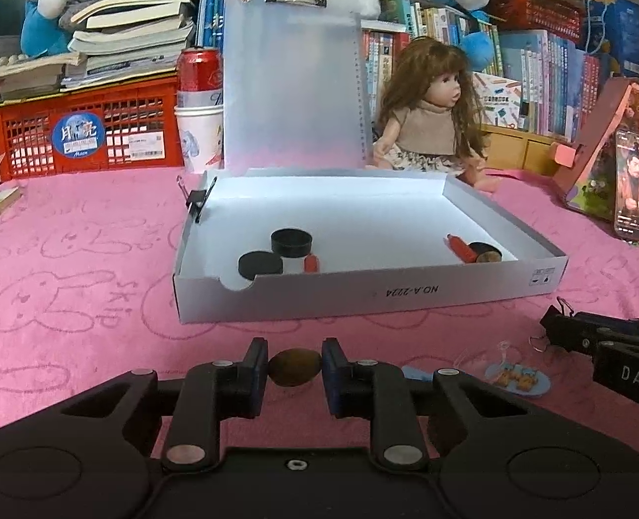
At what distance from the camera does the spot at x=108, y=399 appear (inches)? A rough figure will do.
3 inches
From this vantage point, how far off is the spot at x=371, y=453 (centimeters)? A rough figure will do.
6 centimeters
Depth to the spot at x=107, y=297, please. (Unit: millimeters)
231 millimeters
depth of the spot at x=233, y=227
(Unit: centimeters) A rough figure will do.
34 centimeters
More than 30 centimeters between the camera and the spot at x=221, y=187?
yes
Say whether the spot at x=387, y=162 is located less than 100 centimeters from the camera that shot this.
yes
